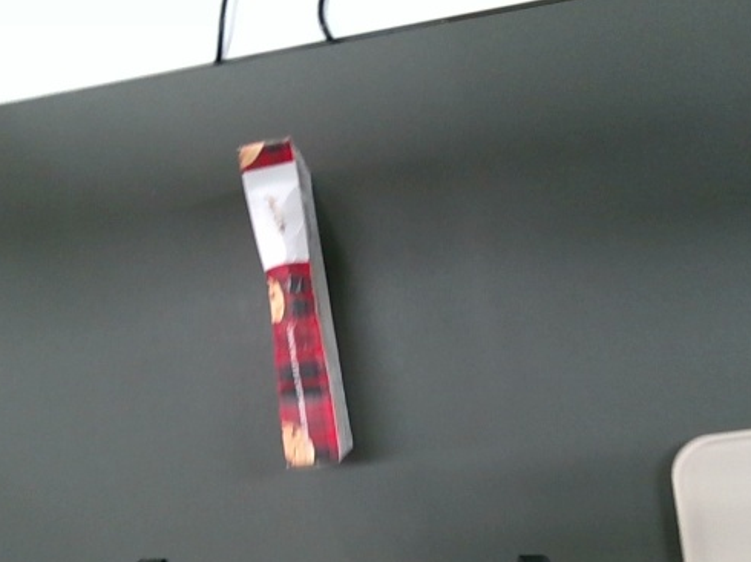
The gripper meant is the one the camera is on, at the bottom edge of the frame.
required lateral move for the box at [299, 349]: Left
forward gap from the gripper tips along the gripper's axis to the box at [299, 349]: 10.7 inches
